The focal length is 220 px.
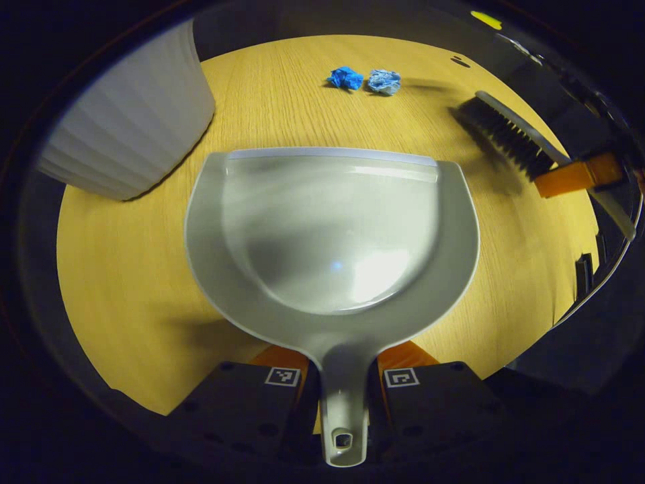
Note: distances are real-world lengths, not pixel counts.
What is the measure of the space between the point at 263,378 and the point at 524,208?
320 millimetres

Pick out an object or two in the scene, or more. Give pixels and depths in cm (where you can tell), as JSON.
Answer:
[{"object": "white ribbed bin", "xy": [127, 128]}, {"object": "wooden desktop", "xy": [127, 269]}, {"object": "grey dustpan", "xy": [329, 228], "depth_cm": 15.4}, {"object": "broom", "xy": [510, 138]}]

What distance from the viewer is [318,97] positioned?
0.188 m

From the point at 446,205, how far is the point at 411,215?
0.032 m

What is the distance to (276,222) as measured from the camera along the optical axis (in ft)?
0.507

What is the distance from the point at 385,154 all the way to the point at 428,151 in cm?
7.0

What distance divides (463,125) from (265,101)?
0.244 m

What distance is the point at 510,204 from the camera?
178 millimetres

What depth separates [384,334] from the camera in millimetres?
109

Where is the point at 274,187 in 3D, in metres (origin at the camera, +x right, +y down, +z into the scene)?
(-0.037, -0.047, 0.156)

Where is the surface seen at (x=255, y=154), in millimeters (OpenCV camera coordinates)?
(-54, -79, 152)

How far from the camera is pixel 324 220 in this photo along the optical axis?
0.508 ft

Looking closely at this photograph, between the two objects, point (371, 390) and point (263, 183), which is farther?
point (263, 183)

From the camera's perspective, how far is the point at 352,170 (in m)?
0.155

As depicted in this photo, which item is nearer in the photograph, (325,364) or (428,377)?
(428,377)

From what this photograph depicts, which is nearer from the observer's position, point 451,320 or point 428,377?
point 428,377

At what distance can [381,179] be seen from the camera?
0.512 feet

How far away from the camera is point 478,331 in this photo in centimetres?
15.7
